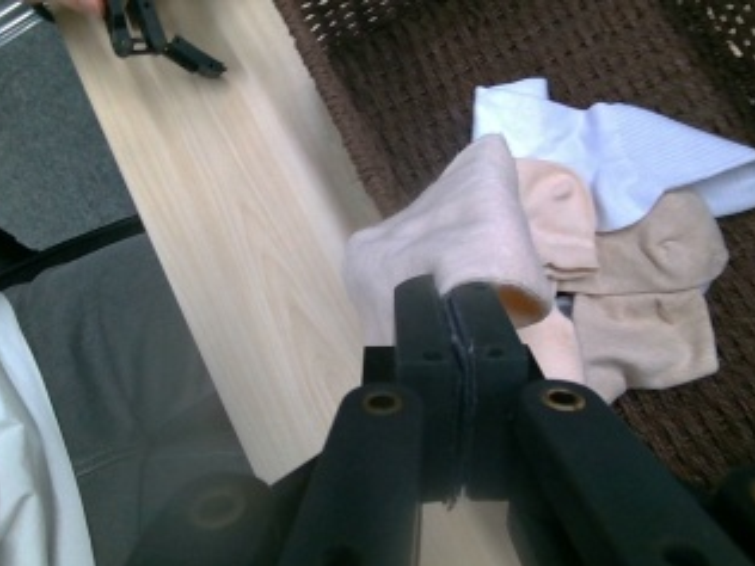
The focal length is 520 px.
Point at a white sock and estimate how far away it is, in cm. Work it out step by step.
Pixel: (617, 144)
Endpoints: (473, 120), (741, 209)
Size in pixels = sqrt((741 - 473)^2 + (209 - 120)^2) = 282 px
Real size: about 17.7 cm
Depth = focal length * real size / size in pixels = 520 * 17.7 / 282 = 32.6 cm
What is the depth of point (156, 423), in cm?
46.5
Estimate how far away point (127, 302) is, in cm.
44.7
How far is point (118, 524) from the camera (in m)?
0.417
